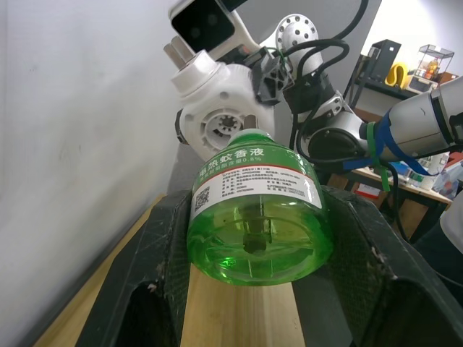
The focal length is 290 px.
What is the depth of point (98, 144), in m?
0.301
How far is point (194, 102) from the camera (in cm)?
18.2
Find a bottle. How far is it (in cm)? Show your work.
Location: (259, 231)
Endpoints: (192, 207), (325, 207)
Apparent size = 325 - 192 = 133 px
True size ≈ 3.6 cm
Depth = focal length · true size / apparent size = 290 · 3.6 / 133 = 7.8 cm
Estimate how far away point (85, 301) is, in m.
0.289
